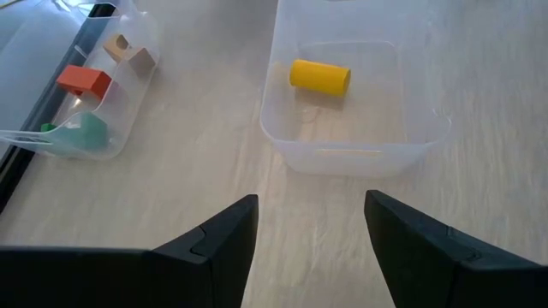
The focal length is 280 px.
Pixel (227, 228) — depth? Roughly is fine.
71 millimetres
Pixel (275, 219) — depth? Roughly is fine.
265 millimetres
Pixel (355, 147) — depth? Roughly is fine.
204 millimetres
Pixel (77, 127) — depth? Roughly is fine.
280 millimetres
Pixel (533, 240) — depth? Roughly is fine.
222 millimetres
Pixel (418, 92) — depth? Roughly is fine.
297 millimetres
